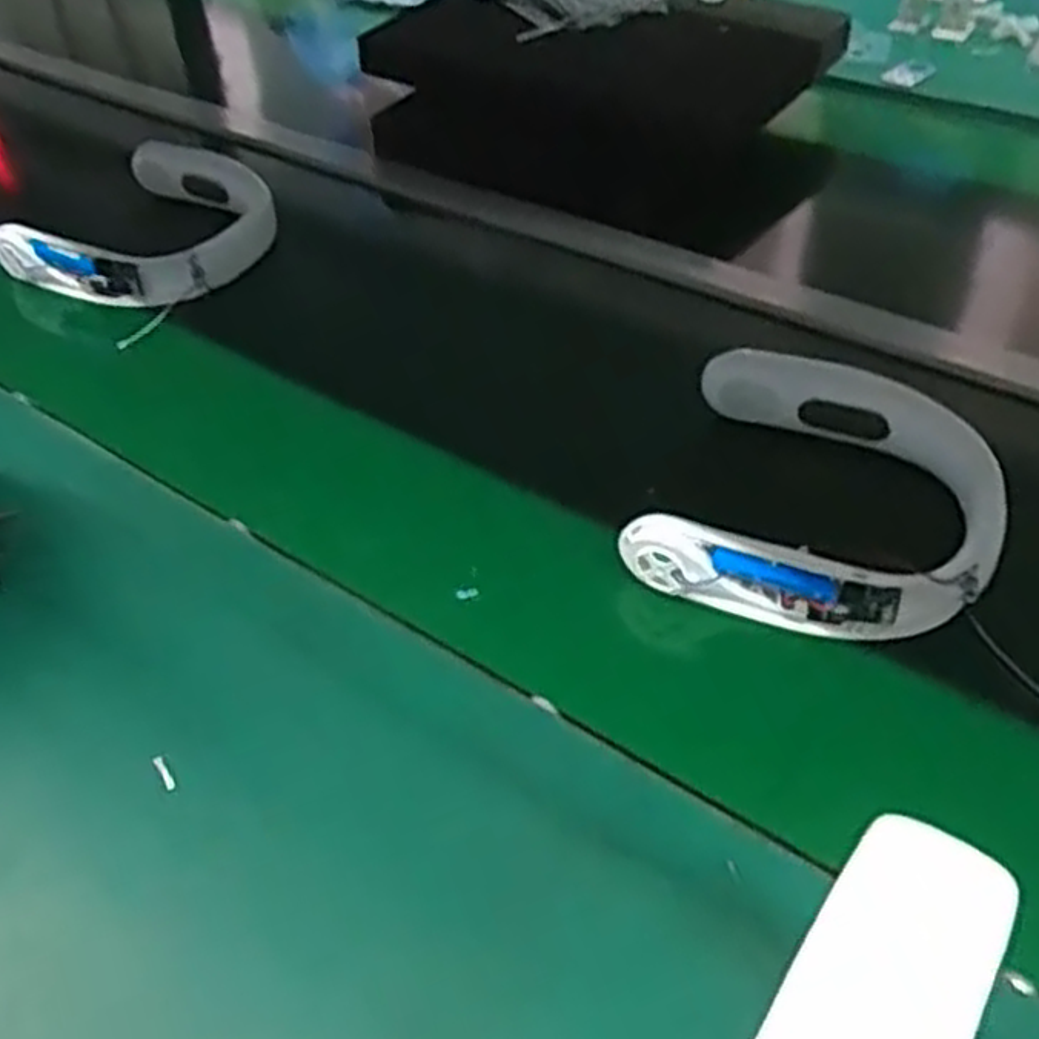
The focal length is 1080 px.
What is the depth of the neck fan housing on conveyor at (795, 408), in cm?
66.1
